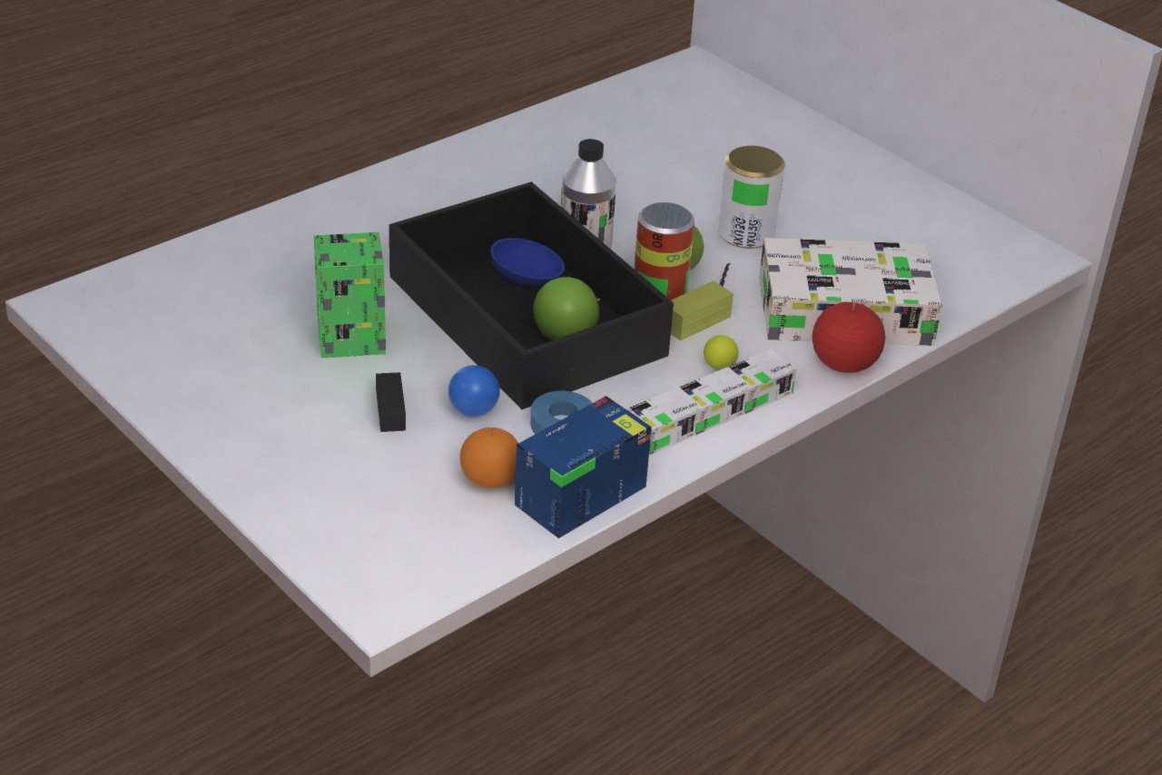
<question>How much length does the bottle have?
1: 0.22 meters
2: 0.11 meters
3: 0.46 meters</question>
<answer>2: 0.11 meters</answer>
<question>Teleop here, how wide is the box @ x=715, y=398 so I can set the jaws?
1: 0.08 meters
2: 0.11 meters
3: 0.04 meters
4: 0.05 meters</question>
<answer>4: 0.05 meters</answer>
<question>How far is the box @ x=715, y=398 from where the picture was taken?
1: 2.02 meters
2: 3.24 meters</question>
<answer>1: 2.02 meters</answer>
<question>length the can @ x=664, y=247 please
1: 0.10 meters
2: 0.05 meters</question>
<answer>1: 0.10 meters</answer>
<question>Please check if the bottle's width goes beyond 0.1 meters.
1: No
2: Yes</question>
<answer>1: No</answer>
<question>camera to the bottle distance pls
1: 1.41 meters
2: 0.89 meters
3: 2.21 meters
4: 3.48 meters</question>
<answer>3: 2.21 meters</answer>
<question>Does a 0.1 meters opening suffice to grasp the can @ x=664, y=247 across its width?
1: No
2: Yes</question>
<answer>2: Yes</answer>
